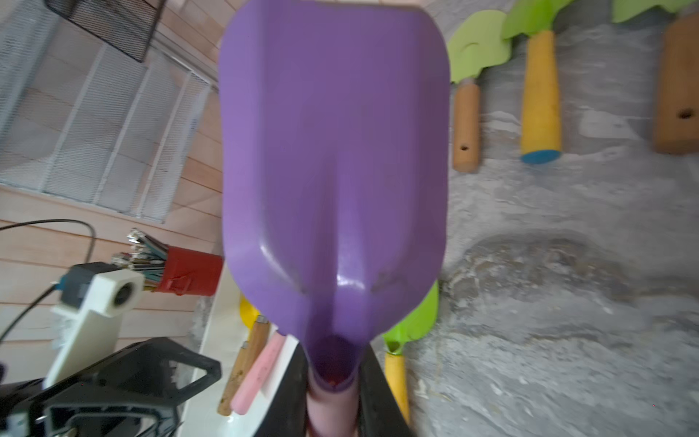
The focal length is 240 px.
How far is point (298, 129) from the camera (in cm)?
6.2
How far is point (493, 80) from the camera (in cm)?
24.7
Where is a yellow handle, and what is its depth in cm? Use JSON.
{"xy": [542, 103], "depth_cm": 18.9}
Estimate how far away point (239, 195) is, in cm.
6.7
